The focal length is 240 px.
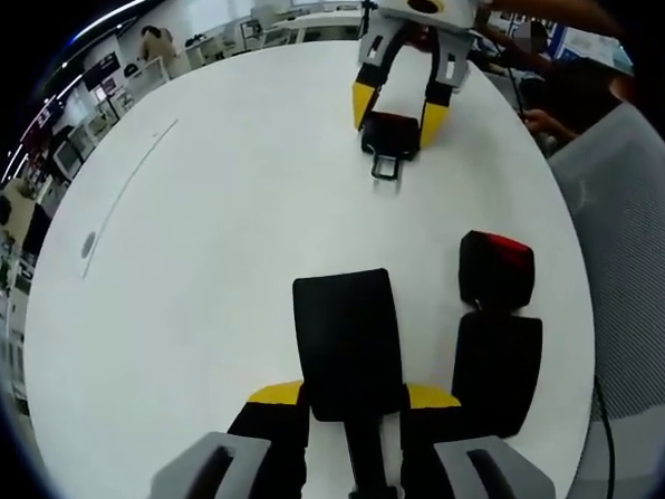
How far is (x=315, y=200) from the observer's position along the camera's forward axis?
18.4 centimetres

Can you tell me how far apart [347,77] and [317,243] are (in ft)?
0.983

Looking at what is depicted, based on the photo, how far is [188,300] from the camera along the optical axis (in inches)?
6.06

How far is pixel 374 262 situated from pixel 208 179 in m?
0.184

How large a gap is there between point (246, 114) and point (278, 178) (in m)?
0.152

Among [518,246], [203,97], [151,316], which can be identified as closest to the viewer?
[518,246]

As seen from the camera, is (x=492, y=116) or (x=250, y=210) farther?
(x=492, y=116)

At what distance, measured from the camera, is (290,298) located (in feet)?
0.490

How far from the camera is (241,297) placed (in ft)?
0.499

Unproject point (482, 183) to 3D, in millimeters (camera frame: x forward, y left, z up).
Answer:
(184, -139, 65)

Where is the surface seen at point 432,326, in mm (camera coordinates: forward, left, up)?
(134, -63, -48)

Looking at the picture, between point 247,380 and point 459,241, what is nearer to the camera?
point 247,380

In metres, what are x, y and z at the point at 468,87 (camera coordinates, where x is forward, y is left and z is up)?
(0.292, -0.228, 0.293)

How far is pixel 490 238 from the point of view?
12.4 centimetres

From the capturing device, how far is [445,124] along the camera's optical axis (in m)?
0.229

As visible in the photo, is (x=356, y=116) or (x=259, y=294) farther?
(x=356, y=116)

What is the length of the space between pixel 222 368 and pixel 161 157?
0.965ft

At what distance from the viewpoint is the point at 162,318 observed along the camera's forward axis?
0.148 m

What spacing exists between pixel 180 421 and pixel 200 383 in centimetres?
4.2

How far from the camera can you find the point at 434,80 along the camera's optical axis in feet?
0.521

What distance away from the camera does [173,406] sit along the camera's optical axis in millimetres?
117

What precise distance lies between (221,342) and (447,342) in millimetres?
150

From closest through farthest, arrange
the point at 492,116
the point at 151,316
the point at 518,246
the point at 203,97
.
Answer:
1. the point at 518,246
2. the point at 151,316
3. the point at 492,116
4. the point at 203,97
